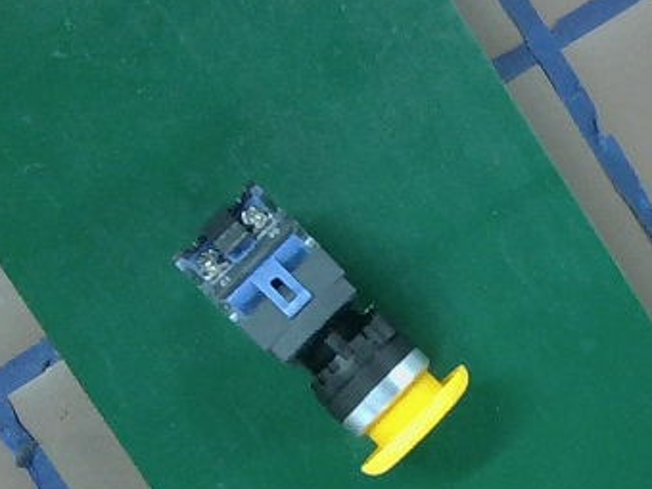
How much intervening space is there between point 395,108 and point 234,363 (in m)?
0.085

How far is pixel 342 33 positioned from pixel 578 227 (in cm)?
8.7

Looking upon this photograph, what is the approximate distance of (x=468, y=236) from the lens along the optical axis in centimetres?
25.3

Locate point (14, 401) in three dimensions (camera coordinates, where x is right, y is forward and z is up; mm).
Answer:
(-109, 323, -56)

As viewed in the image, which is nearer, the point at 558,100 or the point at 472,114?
the point at 472,114

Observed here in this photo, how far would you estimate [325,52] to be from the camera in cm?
25.8

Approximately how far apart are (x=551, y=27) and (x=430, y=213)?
11.4 cm

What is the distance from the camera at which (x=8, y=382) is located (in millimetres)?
323

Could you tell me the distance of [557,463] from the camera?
24.7 cm

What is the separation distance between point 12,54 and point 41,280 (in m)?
0.063

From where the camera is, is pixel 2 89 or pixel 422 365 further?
pixel 2 89

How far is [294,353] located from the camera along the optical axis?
9.26 inches

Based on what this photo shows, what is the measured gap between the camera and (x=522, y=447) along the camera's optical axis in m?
0.248

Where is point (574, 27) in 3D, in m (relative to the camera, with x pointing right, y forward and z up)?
(0.091, 0.326, 0.080)

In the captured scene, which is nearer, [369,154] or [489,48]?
[369,154]

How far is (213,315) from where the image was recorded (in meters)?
0.253

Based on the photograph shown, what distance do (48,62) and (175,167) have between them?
0.045m

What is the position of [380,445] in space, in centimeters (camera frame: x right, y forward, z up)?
(1.5, 23.5, -5.4)

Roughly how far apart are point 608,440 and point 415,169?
0.316 ft

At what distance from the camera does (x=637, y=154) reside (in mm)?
323

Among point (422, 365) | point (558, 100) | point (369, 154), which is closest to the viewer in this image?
point (422, 365)

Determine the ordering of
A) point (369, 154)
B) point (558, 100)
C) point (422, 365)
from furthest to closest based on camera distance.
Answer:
point (558, 100) → point (369, 154) → point (422, 365)

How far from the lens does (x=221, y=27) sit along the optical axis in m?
0.260
